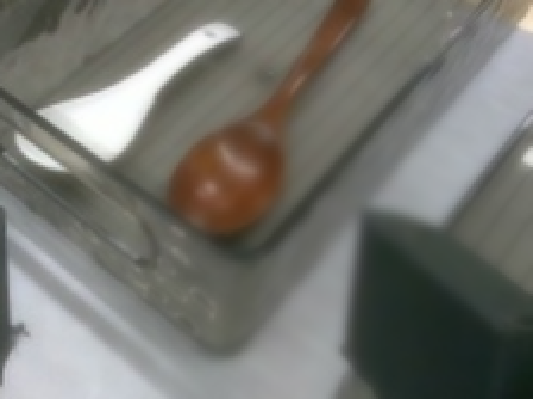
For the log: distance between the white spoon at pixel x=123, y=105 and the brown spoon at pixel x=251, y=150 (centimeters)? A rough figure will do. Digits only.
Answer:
6
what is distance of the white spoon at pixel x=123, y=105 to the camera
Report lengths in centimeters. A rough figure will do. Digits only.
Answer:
28
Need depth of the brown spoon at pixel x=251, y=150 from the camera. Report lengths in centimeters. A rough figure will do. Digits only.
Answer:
27
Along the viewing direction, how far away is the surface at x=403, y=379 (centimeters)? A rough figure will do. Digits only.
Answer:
9
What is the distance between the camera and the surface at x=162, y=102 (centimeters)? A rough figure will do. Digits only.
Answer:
30
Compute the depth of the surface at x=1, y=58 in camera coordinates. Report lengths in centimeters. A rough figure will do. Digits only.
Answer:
26
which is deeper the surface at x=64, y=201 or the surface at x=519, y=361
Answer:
surface at x=64, y=201
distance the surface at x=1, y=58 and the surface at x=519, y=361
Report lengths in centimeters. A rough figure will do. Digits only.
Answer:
24
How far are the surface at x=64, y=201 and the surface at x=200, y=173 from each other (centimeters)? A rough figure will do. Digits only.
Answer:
6
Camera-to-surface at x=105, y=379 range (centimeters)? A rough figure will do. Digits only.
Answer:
23
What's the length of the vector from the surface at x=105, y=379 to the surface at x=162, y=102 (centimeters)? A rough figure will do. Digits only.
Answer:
14
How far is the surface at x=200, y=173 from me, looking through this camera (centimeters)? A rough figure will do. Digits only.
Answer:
26
